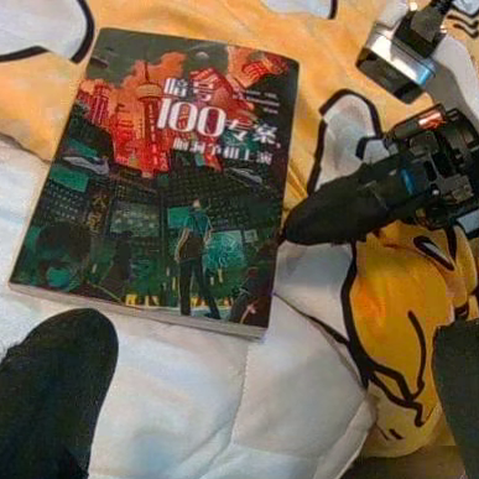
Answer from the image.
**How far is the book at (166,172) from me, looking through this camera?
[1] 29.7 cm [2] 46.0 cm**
[1]

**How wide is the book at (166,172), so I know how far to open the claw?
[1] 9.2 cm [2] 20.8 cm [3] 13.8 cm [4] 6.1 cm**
[3]

